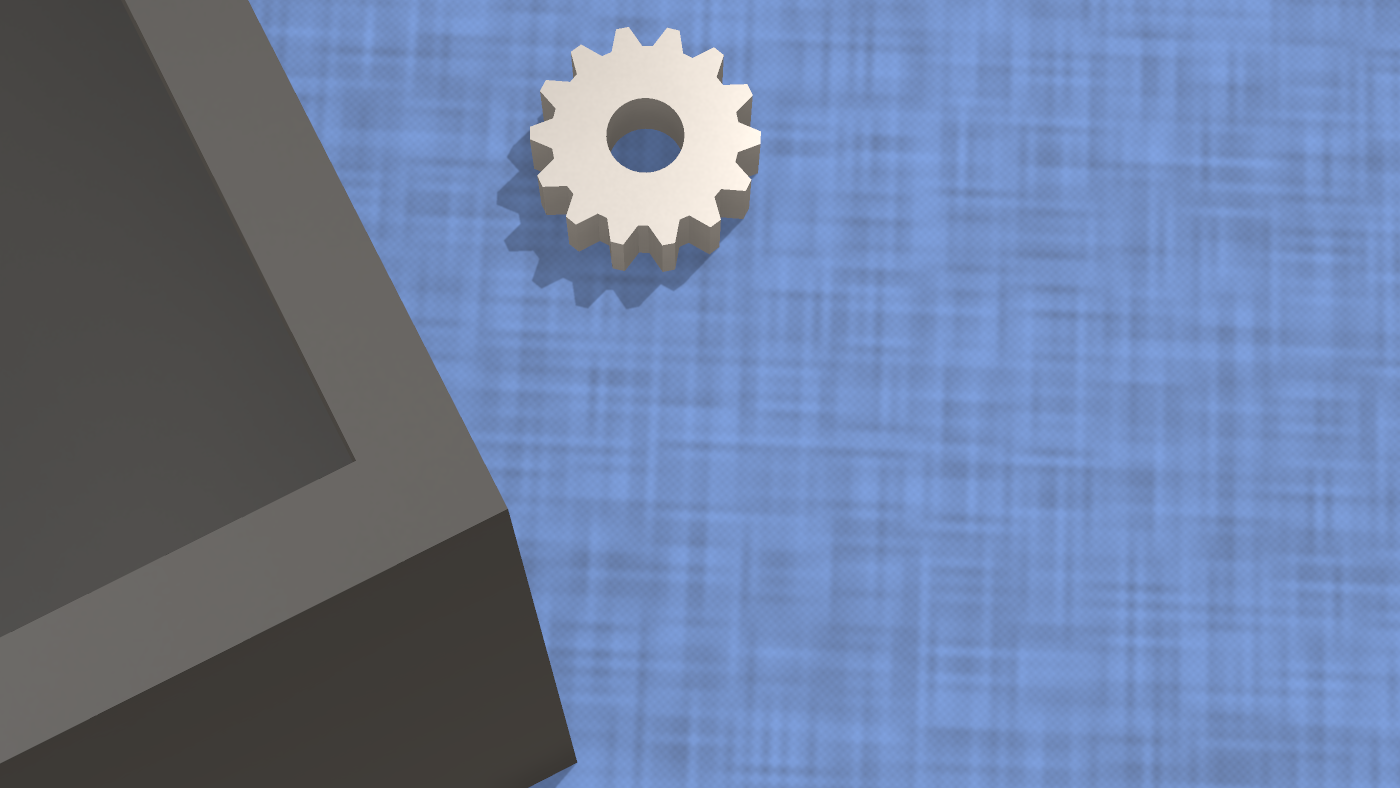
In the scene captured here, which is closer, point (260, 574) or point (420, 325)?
point (260, 574)

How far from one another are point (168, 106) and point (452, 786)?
0.457 feet

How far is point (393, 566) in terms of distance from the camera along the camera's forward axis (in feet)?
0.97

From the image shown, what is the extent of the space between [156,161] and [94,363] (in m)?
0.04

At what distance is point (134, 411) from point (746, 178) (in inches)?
4.30

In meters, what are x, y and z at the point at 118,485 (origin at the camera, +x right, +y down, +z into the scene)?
(-0.097, 0.015, 0.518)

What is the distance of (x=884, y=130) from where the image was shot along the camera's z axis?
536 millimetres

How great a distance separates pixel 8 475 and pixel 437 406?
9.33 inches

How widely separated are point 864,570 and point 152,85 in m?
0.15

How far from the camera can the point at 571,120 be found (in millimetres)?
518

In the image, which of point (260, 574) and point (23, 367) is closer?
point (260, 574)

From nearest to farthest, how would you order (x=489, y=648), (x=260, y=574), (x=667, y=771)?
(x=260, y=574), (x=489, y=648), (x=667, y=771)

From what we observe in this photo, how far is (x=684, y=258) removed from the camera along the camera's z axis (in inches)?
20.89

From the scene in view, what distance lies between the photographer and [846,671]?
51.5 centimetres

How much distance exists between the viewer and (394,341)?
0.30 m

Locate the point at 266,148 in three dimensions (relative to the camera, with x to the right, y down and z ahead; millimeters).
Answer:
(-42, -24, 305)

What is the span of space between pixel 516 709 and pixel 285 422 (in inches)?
4.52

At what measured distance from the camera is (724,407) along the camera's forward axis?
1.722ft

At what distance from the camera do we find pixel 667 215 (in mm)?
515

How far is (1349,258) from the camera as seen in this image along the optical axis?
1.744ft

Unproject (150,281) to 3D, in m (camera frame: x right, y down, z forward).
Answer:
(-0.093, -0.019, 0.526)

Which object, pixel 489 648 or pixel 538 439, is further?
pixel 538 439

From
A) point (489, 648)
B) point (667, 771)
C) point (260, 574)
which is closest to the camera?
point (260, 574)
